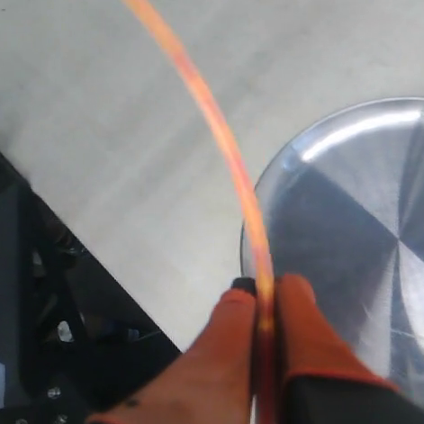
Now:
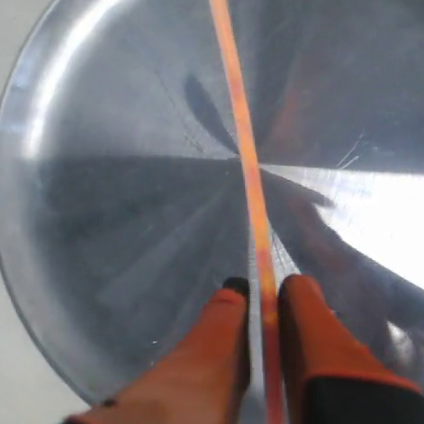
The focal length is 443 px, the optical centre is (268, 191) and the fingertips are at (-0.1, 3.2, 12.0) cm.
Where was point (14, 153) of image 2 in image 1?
[291, 156]
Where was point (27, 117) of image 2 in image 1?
[304, 148]
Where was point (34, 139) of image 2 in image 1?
[303, 157]
